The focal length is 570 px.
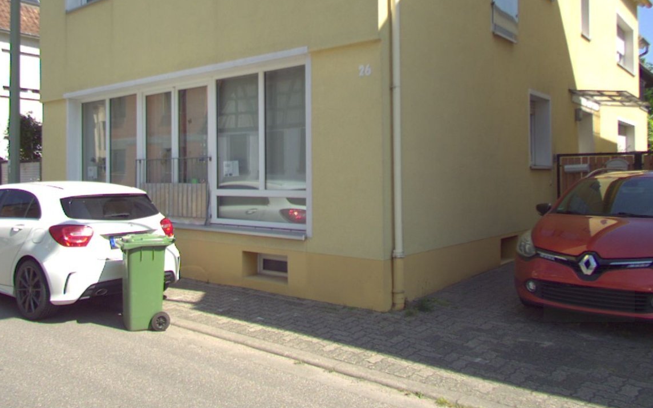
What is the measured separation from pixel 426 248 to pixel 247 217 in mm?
2516

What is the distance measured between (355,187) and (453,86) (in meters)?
2.12

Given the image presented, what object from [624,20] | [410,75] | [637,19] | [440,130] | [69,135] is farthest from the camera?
[637,19]

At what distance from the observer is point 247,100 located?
7.82 metres

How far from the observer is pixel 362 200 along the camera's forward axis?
20.7 ft

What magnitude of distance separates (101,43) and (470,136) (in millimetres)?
6044

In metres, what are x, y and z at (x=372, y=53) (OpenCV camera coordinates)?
(0.49, -1.57, 6.16)

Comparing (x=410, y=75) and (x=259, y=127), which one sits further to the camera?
(x=259, y=127)

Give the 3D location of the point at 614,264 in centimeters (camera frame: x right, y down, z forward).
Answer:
(258, 52, 561)

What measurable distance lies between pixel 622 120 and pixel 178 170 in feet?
43.8

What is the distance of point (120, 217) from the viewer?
5974mm

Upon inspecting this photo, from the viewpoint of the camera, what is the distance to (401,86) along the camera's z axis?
614 centimetres

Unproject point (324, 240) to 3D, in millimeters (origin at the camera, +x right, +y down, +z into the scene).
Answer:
(-32, 410, 6617)

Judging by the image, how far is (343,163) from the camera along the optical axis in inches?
253

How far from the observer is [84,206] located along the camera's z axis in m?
5.82

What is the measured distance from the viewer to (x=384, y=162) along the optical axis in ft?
20.1

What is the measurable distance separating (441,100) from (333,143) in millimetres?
1603

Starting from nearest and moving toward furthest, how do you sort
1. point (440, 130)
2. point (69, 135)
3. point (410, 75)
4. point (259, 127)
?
1. point (410, 75)
2. point (440, 130)
3. point (259, 127)
4. point (69, 135)

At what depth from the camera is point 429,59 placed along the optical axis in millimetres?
6908

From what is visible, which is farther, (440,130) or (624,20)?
(624,20)

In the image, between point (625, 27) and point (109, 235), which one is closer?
point (109, 235)

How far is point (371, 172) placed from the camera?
622cm

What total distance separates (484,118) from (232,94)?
3571 millimetres
